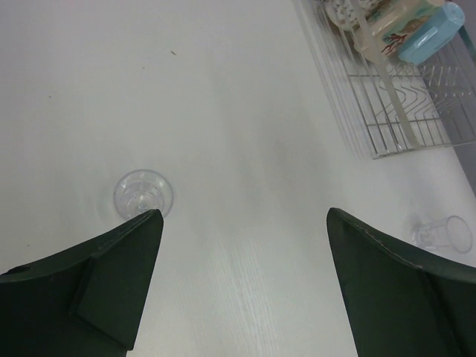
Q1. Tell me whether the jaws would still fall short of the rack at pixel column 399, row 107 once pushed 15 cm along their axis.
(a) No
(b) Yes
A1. (b) Yes

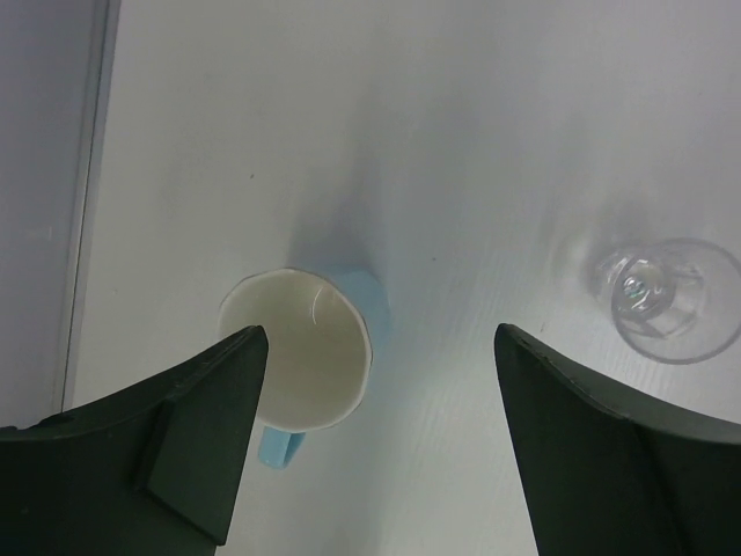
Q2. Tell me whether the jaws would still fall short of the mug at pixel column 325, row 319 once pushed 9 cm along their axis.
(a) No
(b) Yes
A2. (b) Yes

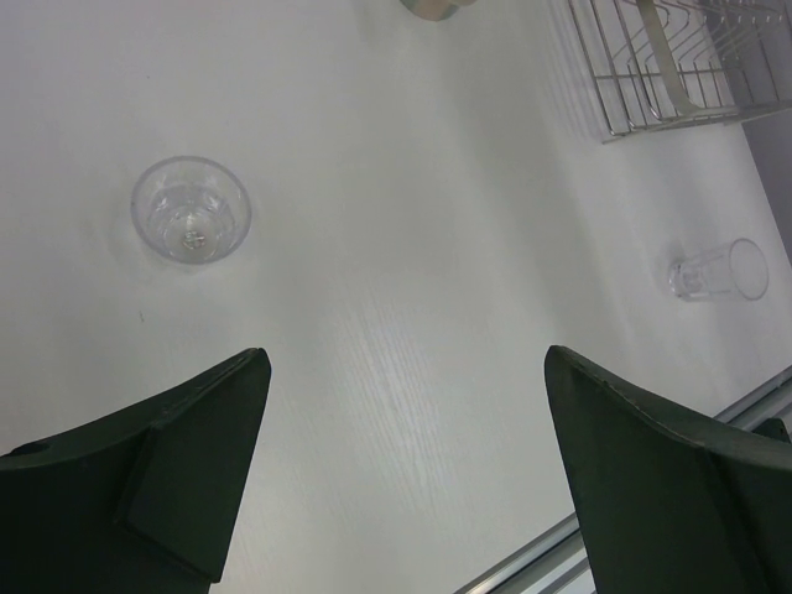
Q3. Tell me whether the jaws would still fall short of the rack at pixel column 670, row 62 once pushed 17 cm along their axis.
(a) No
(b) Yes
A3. (b) Yes

